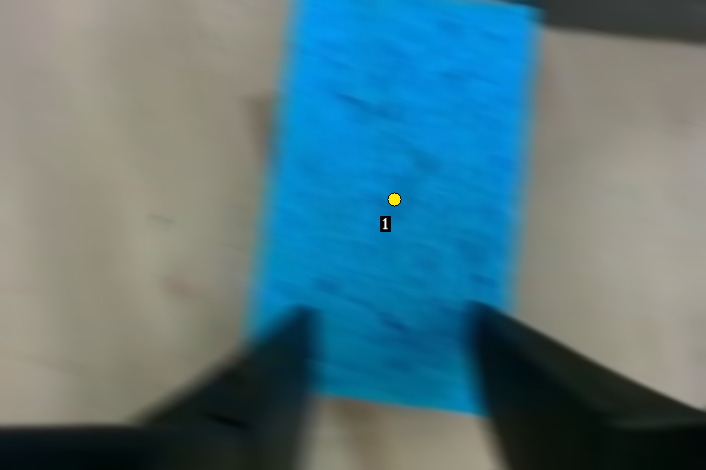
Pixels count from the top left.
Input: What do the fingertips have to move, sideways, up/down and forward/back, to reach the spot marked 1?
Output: The hand-frame displacement from the fingertips to the spot marked 1 is 0.2 cm left, 2.8 cm up and 1.8 cm forward.
